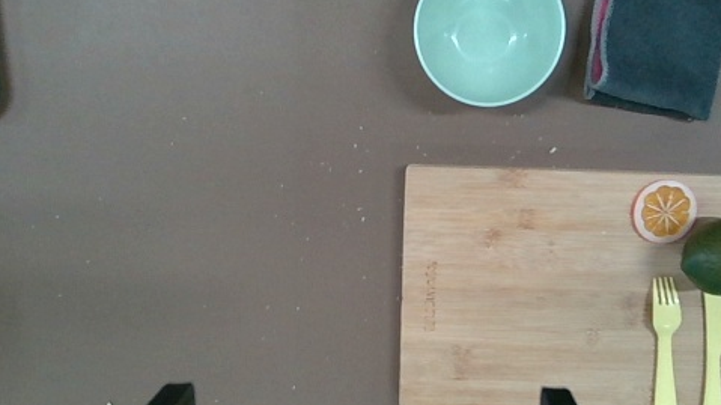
distance from camera to the cutting board @ [530, 270]	53.5 centimeters.
the orange slice @ [664, 208] width estimate	5.6 centimeters.
viewer distance to the orange slice @ [664, 208]	51.7 centimeters.
